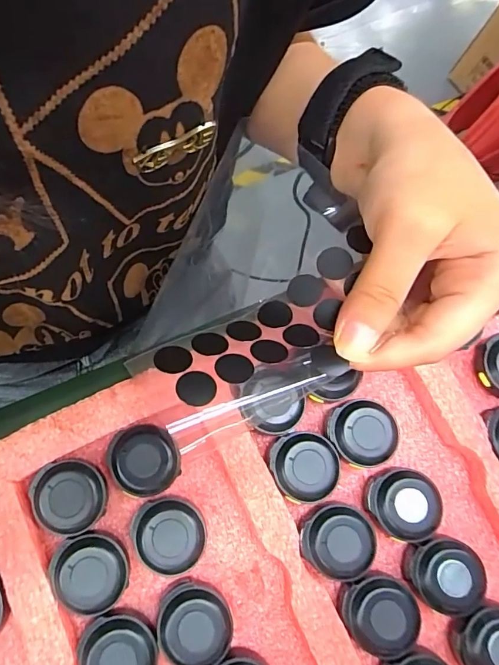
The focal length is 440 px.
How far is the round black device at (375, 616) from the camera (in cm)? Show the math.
Edges: (381, 573), (381, 659)
Physical size ≈ 3.5 cm
Size in pixels = 659 − 573 = 86 px
Distance = focal length × physical size ÷ size in pixels = 440 × 3.5 ÷ 86 = 17.9 cm
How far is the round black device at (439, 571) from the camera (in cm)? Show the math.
Edges: (404, 576), (486, 576)
Physical size ≈ 3.4 cm
Size in pixels = 486 − 404 = 82 px
Distance = focal length × physical size ÷ size in pixels = 440 × 3.4 ÷ 82 = 18.2 cm
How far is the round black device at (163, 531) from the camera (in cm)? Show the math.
Edges: (168, 497), (168, 575)
Physical size ≈ 3.2 cm
Size in pixels = 575 − 497 = 78 px
Distance = focal length × physical size ÷ size in pixels = 440 × 3.2 ÷ 78 = 18.1 cm
